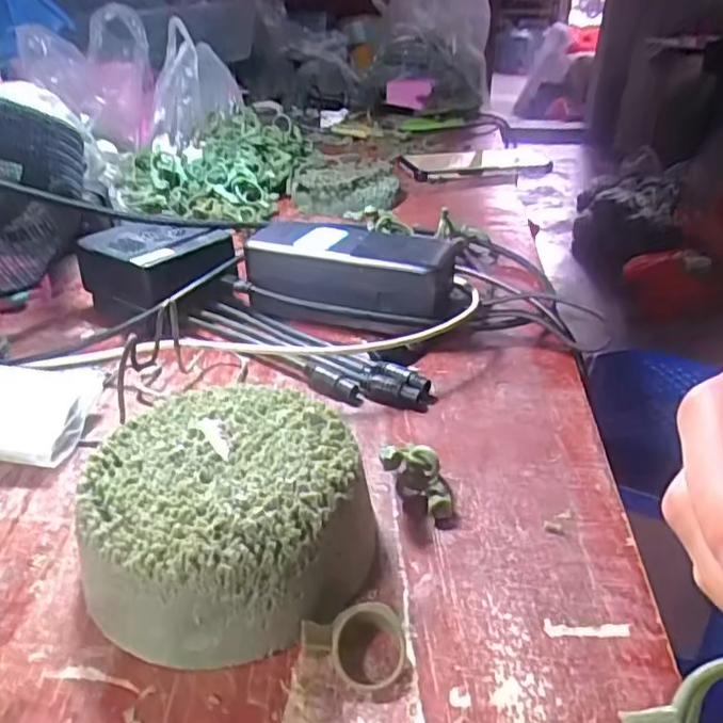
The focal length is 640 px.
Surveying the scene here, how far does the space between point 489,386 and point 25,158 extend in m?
0.274

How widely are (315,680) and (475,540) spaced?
8.5 centimetres

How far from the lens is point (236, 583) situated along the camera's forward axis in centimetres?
20.0

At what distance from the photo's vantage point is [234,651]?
0.208m

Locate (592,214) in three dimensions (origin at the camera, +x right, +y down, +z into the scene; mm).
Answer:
(816, -518, 2254)

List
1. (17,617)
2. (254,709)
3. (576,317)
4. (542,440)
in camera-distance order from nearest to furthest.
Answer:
1. (254,709)
2. (17,617)
3. (542,440)
4. (576,317)

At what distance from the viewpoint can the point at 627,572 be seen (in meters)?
0.243

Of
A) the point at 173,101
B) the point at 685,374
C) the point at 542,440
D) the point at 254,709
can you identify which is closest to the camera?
the point at 254,709

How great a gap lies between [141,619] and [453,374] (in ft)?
0.707

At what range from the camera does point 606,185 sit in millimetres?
2499

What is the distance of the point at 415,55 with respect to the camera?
3.019 ft

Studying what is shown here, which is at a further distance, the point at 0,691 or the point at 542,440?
the point at 542,440

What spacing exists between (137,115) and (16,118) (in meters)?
0.434

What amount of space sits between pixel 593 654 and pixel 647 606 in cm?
3.1

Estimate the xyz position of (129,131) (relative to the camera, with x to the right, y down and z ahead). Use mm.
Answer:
(-258, -255, 709)

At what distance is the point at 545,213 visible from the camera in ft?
8.638

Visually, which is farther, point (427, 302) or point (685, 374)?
point (685, 374)

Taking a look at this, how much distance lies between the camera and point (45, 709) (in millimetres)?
200

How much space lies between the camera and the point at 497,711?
19.7 cm

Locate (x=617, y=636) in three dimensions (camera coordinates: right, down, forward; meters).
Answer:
(0.088, 0.095, 0.220)

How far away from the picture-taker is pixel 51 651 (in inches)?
8.54

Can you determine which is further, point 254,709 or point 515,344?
point 515,344

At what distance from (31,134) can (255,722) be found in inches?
11.67
